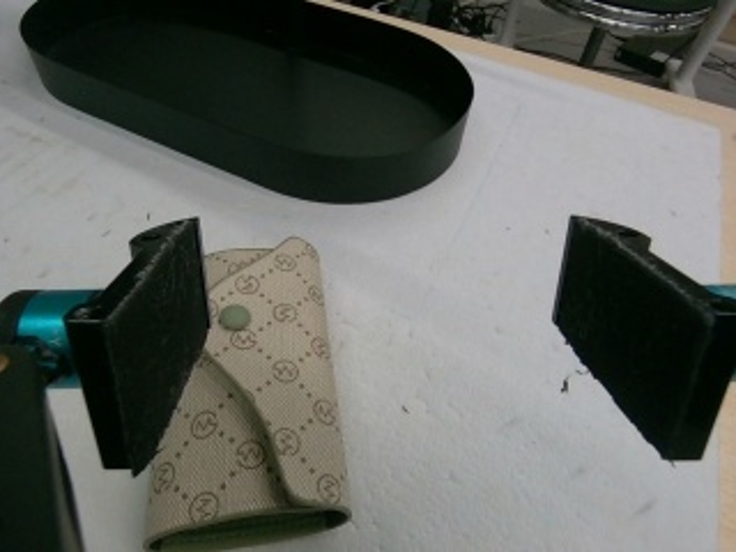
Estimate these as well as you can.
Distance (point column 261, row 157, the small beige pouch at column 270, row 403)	14 cm
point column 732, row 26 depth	199 cm
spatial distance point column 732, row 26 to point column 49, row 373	259 cm
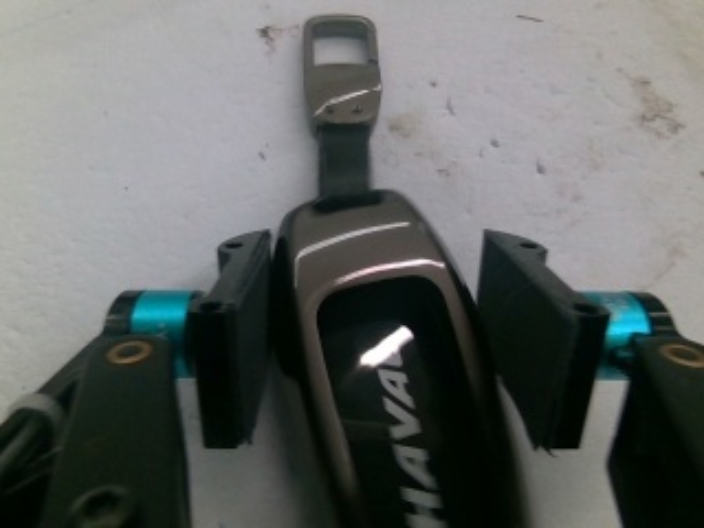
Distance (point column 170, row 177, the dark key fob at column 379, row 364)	7 cm
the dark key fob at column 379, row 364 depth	9 cm
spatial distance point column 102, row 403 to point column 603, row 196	13 cm
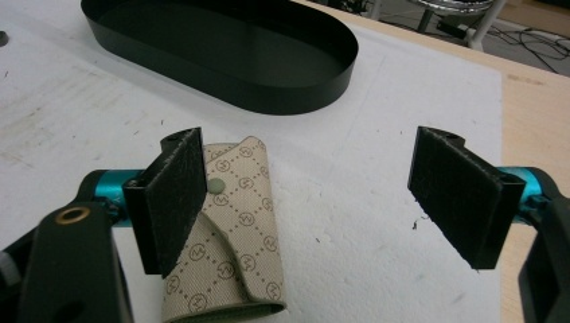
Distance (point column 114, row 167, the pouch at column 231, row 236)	12 cm
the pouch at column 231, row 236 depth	15 cm
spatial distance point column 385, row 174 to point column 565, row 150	20 cm
